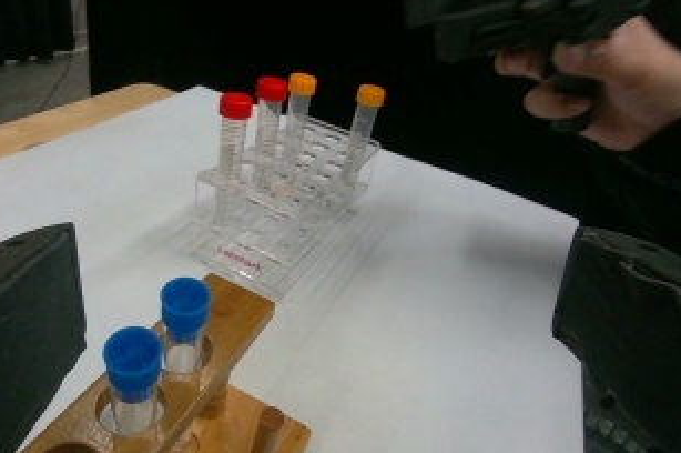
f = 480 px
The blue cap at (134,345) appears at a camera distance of 138 mm.
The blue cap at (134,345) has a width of 15 mm.
